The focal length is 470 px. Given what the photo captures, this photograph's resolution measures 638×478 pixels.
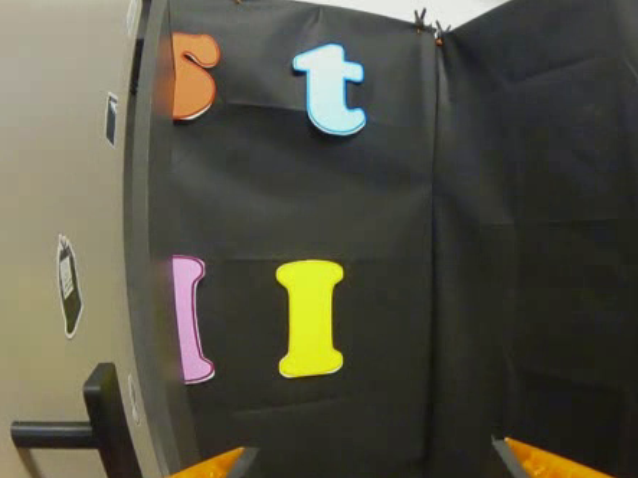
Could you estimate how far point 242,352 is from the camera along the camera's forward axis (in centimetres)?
104.8

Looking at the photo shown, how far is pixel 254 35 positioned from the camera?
1.036m

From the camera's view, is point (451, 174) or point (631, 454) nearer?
point (631, 454)

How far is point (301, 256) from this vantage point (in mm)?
1089

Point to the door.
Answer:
(19, 202)

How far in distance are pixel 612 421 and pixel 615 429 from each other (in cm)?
2.1

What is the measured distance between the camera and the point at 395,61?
117.7 cm

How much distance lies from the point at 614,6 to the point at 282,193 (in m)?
0.850

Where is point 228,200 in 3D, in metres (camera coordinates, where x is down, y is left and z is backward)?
(-0.097, 0.205, -1.023)

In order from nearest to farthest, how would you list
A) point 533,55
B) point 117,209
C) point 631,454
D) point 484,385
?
point 117,209, point 631,454, point 533,55, point 484,385

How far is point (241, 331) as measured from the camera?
104.6 cm

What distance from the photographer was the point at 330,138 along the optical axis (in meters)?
1.107

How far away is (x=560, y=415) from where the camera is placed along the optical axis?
782mm

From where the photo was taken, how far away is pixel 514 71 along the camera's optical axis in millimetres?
899

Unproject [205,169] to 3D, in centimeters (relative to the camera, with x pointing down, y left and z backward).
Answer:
(-17.6, 25.6, -100.2)

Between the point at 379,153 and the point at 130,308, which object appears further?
the point at 379,153

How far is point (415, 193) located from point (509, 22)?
1.817 ft

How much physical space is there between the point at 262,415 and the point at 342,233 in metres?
0.549
